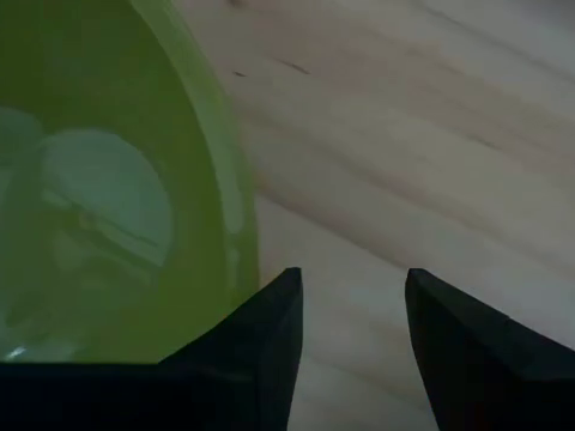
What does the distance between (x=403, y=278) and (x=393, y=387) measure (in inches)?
2.03

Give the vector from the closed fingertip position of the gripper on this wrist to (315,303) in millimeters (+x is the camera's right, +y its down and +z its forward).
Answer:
(-4, 22, 70)

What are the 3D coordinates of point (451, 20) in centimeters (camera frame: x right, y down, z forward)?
(6.9, -8.2, 16.0)

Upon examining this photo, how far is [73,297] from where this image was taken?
19.0cm

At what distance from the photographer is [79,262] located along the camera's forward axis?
0.188 meters

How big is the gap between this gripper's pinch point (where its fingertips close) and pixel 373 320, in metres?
0.076

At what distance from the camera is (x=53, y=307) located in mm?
190

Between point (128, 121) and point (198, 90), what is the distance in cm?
3.4

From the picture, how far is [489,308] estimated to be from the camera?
0.254ft

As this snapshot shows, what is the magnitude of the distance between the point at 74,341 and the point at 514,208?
21.1 cm

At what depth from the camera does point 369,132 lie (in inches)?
6.64

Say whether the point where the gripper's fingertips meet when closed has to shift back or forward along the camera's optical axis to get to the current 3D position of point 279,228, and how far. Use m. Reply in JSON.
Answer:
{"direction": "forward", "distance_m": 0.070}

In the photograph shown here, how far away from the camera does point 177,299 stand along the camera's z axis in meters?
0.186

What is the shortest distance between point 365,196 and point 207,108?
8.1cm

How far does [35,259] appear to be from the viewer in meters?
0.189

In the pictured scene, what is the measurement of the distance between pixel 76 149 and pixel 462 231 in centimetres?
17.8

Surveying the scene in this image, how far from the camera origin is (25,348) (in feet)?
0.629

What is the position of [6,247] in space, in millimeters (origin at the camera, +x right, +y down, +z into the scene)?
(-131, 15, 189)

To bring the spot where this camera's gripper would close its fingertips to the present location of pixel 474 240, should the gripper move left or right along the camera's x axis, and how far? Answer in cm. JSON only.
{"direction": "right", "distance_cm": 6.5}

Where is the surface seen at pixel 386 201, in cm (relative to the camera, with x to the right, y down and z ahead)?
(4.4, -0.6, 17.0)

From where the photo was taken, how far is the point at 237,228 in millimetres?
180

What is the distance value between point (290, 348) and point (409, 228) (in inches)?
3.97
